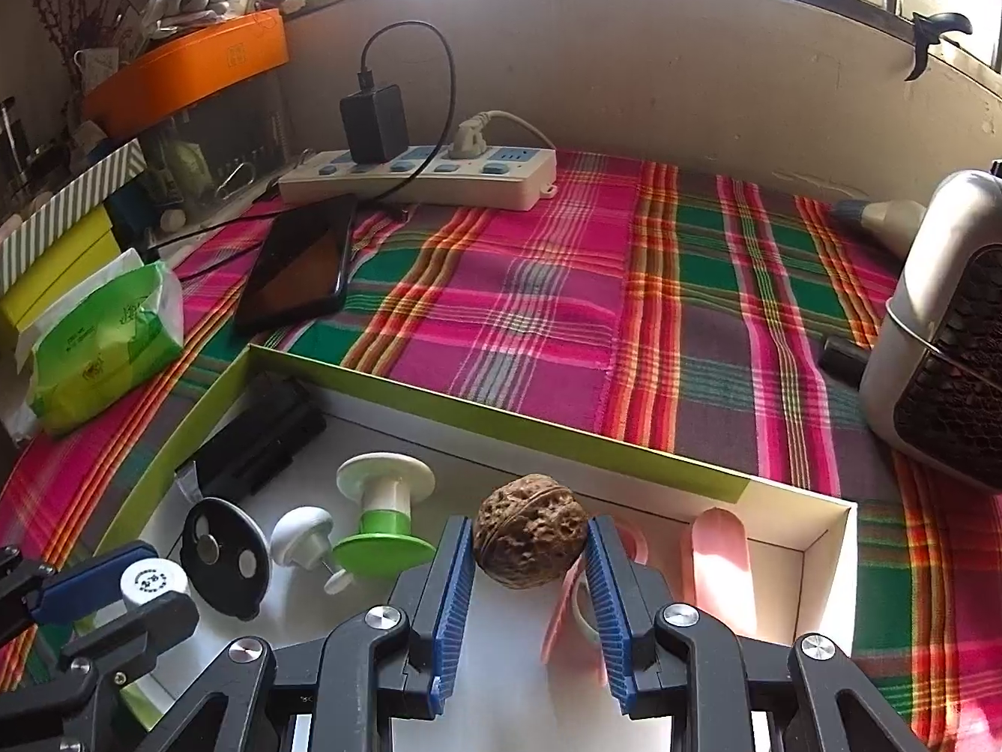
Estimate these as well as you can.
Operator: If the image were rotated 180 degrees in its own plane, which side of the dark rectangular gadget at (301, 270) would the walnut be on, left or right?
Robot: left
Operator: If a wiper moved leftward across the whole photo, which would it pass later, the walnut or the dark rectangular gadget?
Robot: the dark rectangular gadget
Operator: Is the plaid cloth at (659, 307) neither right of the centre nor in the exact middle of the photo?
Robot: no
